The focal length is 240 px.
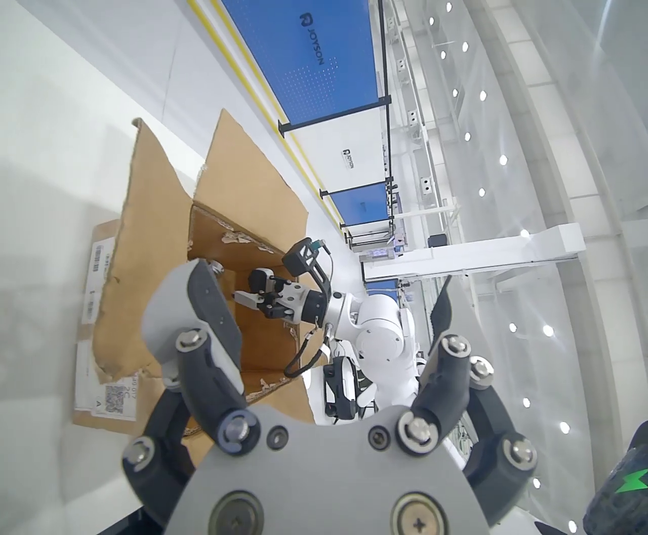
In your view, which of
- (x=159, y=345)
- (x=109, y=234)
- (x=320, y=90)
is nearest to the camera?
(x=159, y=345)

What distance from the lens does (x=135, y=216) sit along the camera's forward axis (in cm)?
13.9

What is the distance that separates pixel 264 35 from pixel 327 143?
1.179 metres

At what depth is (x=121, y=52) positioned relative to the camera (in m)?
0.916

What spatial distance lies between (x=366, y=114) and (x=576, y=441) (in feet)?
21.064

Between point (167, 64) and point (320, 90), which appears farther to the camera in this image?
point (320, 90)

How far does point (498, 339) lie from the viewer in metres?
5.686

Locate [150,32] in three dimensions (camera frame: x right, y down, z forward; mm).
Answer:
(-881, -1142, 1063)

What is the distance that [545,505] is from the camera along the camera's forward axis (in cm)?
424.2

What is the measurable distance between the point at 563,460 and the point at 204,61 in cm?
768.6

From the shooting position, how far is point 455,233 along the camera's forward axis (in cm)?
587.6

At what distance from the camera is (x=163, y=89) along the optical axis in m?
1.124

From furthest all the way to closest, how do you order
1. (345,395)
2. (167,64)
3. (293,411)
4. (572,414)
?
1. (572,414)
2. (345,395)
3. (167,64)
4. (293,411)

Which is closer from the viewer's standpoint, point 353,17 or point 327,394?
point 353,17

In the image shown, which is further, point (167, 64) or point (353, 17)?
point (353, 17)

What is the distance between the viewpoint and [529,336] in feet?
16.343

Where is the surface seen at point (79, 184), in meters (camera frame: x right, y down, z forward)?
(-0.316, -0.104, 0.283)

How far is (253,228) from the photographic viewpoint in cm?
36.5

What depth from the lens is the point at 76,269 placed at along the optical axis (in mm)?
273

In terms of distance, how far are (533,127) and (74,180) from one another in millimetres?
6290

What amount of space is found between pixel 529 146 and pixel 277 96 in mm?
4946

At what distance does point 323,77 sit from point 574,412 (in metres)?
6.529

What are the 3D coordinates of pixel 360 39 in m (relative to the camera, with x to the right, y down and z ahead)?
(0.215, -1.696, 1.718)
